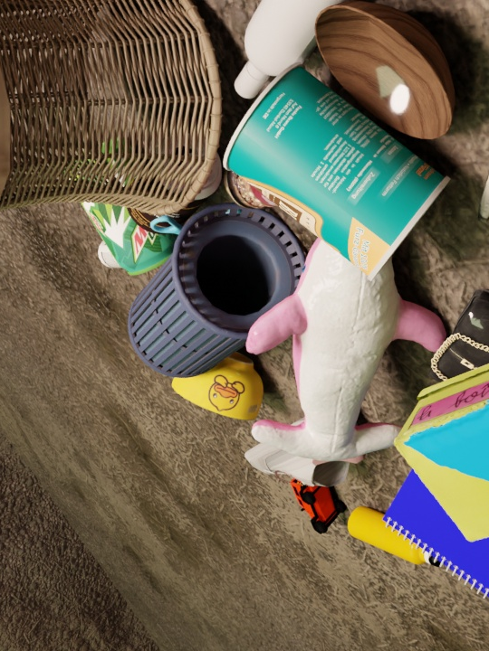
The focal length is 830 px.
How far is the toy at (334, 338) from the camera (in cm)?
78.7
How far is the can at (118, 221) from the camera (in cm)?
97.0
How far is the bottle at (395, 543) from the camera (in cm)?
105.8
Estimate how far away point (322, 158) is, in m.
0.59
